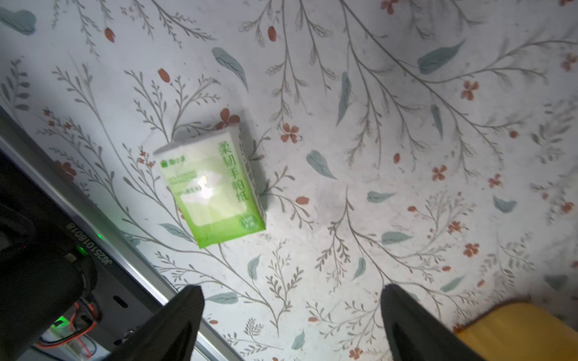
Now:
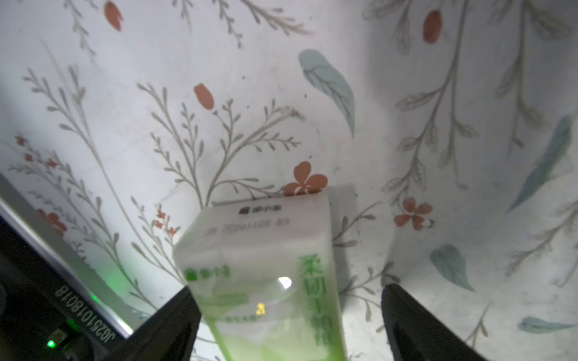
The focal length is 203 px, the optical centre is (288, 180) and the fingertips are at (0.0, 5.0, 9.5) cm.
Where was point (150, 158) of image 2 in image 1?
[133, 115]
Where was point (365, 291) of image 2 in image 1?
[277, 189]
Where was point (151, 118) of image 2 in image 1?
[134, 90]
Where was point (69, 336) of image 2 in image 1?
[78, 258]
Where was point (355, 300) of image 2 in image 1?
[272, 198]
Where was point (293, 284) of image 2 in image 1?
[218, 161]
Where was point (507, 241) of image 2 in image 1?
[342, 143]
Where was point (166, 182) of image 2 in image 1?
[144, 130]
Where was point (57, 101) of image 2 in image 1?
[74, 85]
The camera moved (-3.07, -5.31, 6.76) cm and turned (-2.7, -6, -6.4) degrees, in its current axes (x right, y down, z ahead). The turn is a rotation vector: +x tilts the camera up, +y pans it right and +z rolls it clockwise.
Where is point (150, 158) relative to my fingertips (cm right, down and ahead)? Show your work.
Match in image 1: (133, 115)
Lens distortion: small, but non-square pixels can throw off triangulation
Depth ≈ 8.6 cm
Right of the camera = (x − centre x) × depth ÷ focal length = (150 − 288) × 8.6 ÷ 203 = -5.8 cm
Down from the camera = (y − centre y) × depth ÷ focal length = (158 − 180) × 8.6 ÷ 203 = -0.9 cm
From the fingertips = (right, down, depth) − fingertips = (-5.8, -0.9, 8.6) − (0.0, 5.0, 9.5) = (-5.8, -5.9, -0.9) cm
Between the fingers? no
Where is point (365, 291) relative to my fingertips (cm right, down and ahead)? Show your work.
Match in image 1: (277, 189)
Lens distortion: small
Corrected for the turn = (277, 189) rotated by (2.7, 6, 6.4) degrees = (298, 179)
Disparity in y = 179 − 291 = -112 px
Pixels from centre = 179 − 180 = -1 px
Depth = (focal length × move down − pixels from centre × move ahead) ÷ disparity = (203 × (-5.31) − (-1) × 6.76) ÷ (-112) = (-1077.93 − (-6.76)) ÷ (-112) = -1071.17 ÷ (-112) = 9.6 cm
Right of the camera ≈ 3.7 cm
Down from the camera ≈ 4.9 cm
From the fingertips = (right, down, depth) − fingertips = (3.7, 4.9, 9.6) − (0.0, 5.0, 9.5) = (3.7, -0.1, 0.1) cm
Between the fingers? maybe
